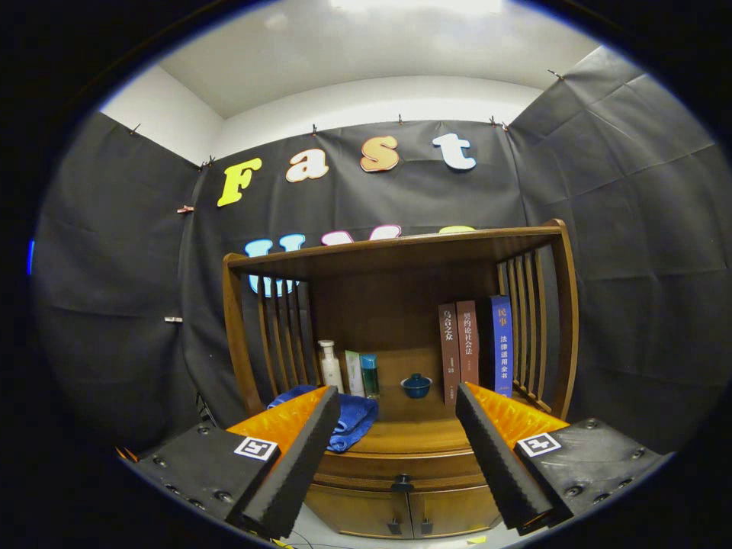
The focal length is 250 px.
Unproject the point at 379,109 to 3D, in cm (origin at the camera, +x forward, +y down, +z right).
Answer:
(131.1, -126.5, 4.1)

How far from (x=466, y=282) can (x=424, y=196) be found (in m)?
0.67

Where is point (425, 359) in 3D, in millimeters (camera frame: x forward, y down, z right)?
(623, 263, 157)

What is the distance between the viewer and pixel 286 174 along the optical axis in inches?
48.05

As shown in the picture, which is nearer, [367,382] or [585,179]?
[367,382]

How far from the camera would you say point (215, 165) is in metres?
1.28

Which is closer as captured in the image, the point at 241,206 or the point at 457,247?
the point at 457,247

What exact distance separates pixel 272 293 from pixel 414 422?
0.42 metres

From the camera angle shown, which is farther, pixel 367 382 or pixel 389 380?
pixel 389 380

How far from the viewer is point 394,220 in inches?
43.61

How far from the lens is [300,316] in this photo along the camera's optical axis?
0.61 metres

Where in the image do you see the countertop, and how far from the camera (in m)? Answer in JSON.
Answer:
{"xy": [412, 437], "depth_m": 0.348}

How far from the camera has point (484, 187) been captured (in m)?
1.09

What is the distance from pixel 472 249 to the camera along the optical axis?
396 millimetres

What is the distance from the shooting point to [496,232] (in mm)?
309

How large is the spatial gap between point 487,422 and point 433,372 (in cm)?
59.5

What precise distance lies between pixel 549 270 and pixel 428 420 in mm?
846

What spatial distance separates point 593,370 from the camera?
0.56m

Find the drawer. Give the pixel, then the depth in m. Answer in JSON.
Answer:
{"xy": [399, 467], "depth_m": 0.272}
